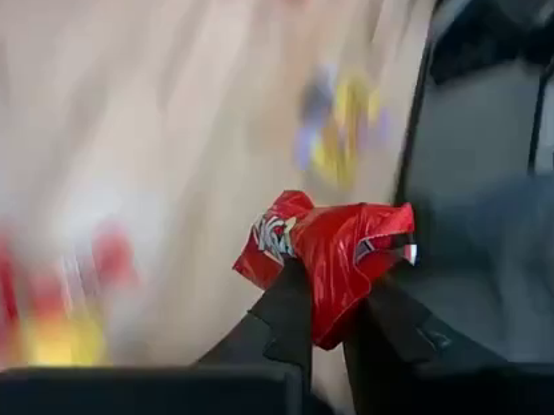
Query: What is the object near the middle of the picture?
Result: It is a shiny red candy wrapper with white lettering.
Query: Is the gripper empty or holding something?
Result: Holding something
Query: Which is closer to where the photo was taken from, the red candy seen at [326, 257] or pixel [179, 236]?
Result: The red candy seen at [326, 257] is in front.
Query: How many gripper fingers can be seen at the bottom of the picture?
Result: There are two gripper fingers.
